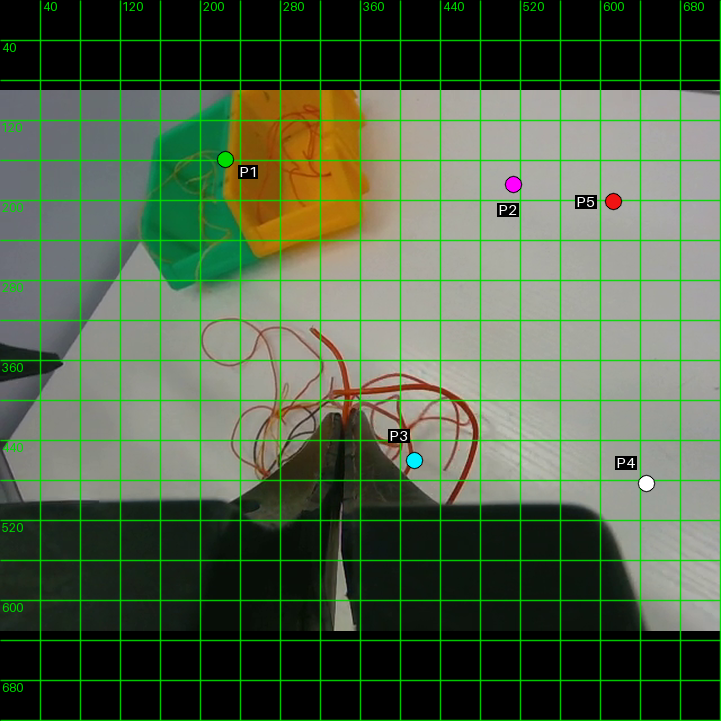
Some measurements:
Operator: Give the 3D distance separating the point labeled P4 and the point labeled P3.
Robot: 149 mm
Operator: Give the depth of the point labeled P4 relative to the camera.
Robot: 263 mm
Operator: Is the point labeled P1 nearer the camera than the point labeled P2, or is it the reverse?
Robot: the point labeled P2
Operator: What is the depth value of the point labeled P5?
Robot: 324 mm
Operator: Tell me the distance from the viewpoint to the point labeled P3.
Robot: 335 mm
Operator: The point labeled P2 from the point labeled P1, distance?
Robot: 273 mm
